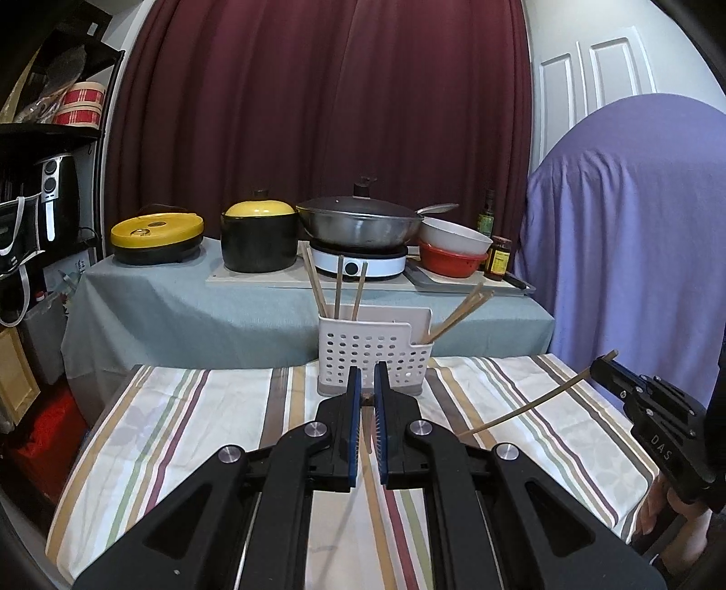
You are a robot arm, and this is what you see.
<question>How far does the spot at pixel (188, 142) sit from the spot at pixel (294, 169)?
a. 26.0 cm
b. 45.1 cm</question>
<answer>b. 45.1 cm</answer>
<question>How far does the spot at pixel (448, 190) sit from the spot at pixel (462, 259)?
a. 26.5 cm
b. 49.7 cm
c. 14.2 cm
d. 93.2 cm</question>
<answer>b. 49.7 cm</answer>
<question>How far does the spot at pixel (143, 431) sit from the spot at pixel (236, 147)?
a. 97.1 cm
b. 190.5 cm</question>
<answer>a. 97.1 cm</answer>
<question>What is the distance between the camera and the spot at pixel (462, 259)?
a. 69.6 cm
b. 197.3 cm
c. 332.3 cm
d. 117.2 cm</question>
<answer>a. 69.6 cm</answer>
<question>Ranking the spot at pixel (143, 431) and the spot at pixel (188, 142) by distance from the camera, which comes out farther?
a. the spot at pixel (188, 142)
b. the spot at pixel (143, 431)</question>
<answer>a. the spot at pixel (188, 142)</answer>
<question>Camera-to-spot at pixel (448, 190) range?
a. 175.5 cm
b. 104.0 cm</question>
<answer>b. 104.0 cm</answer>
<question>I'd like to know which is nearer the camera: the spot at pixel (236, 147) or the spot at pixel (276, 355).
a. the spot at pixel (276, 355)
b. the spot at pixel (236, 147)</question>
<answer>a. the spot at pixel (276, 355)</answer>
